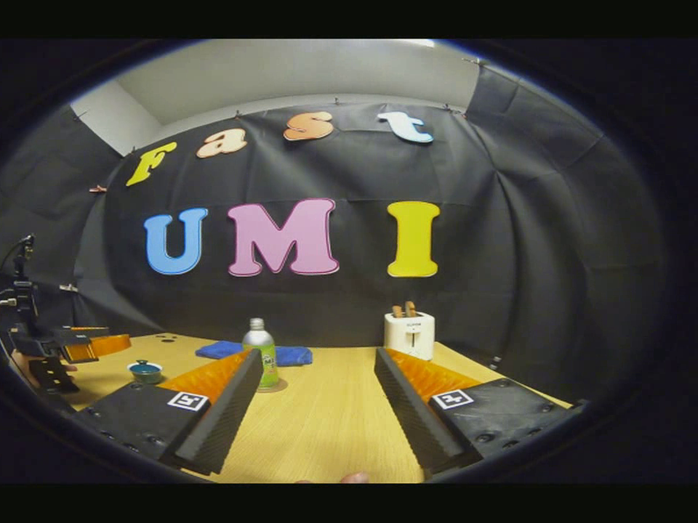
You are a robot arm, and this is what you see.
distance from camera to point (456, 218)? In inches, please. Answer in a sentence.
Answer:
Relative to the camera, point (456, 218) sits at a depth of 27 in.
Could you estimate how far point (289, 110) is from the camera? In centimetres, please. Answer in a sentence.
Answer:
From the lens, point (289, 110) is about 71 cm away.
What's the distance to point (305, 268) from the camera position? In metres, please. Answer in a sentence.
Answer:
In camera coordinates, point (305, 268) has a depth of 0.66 m.
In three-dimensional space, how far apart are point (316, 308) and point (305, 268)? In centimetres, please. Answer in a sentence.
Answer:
The distance from point (316, 308) to point (305, 268) is 14 cm.
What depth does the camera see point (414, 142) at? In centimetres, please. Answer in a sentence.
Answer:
The camera sees point (414, 142) at a depth of 70 cm.
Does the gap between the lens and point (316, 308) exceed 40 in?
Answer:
no
